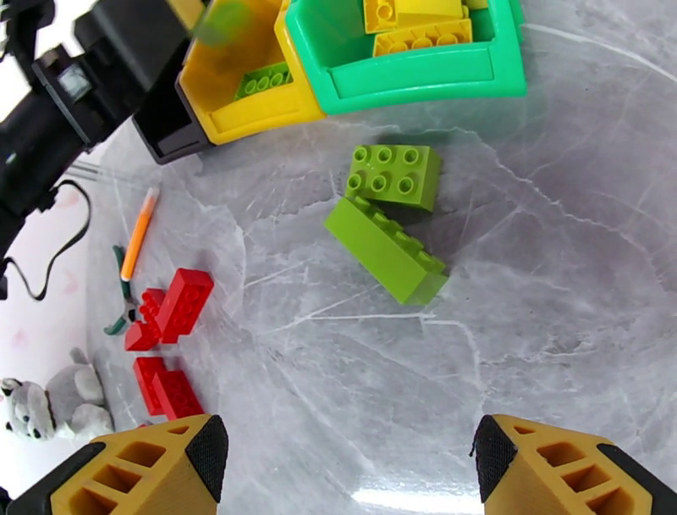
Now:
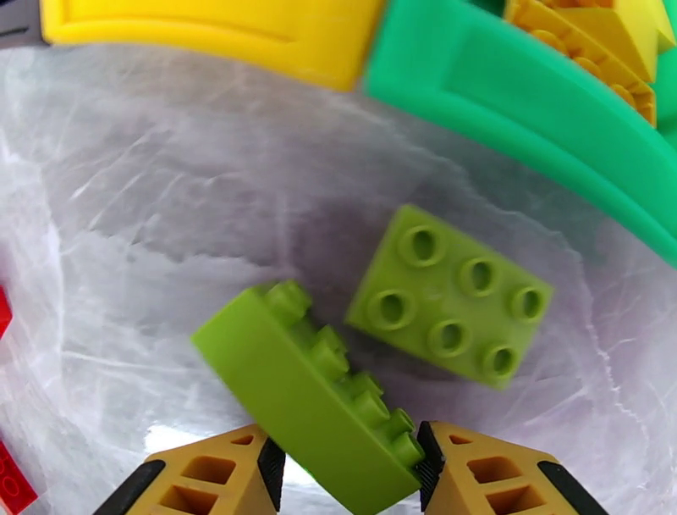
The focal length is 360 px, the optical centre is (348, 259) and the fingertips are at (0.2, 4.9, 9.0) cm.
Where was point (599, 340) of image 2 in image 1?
[515, 173]
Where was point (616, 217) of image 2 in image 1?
[459, 96]
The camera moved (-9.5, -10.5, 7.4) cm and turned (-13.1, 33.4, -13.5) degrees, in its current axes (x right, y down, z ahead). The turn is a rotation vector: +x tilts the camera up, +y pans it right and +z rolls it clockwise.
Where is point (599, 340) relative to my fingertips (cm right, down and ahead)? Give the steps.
In image 1: (515, 173)
Lens distortion: too large to triangulate
Depth by eye ≈ 10.4 cm
Right of the camera ≈ 9.3 cm
Down from the camera ≈ 3.0 cm
From the fingertips = (right, down, depth) − fingertips = (9.3, 3.0, 10.4) − (0.2, 4.9, 9.0) = (9.1, -1.9, 1.4) cm
Would closing now pinch that exact spot? no
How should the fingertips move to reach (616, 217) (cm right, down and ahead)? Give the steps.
In image 1: (459, 96)
Lens distortion: too large to triangulate
Depth by eye ≈ 7.5 cm
Right of the camera ≈ 7.3 cm
Down from the camera ≈ -1.2 cm
From the fingertips = (right, down, depth) − fingertips = (7.3, -1.2, 7.5) − (0.2, 4.9, 9.0) = (7.1, -6.1, -1.5) cm
Would closing now pinch that exact spot? no
